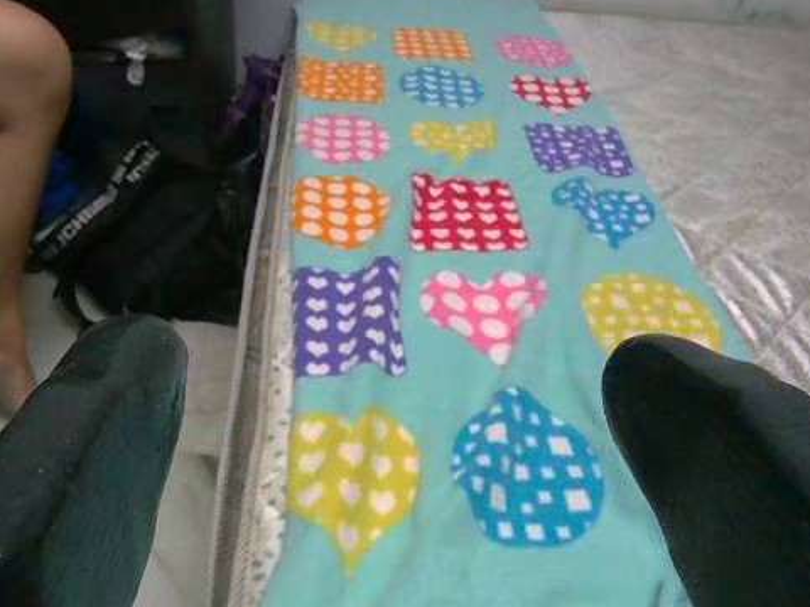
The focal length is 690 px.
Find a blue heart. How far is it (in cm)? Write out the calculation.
Pixel: (613, 213)
Opposite edges: (565, 182), (641, 230)
Size in the image = √((641 − 565)² + (230 − 182)²) = 90 px
True size ≈ 11.2 cm
Distance = focal length × true size / size in the image = 690 × 11.2 / 90 = 85.9 cm
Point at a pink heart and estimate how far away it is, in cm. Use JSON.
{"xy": [490, 311], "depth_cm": 66.1}
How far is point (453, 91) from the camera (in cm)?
103.7
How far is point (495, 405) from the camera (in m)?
0.56
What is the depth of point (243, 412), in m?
0.59
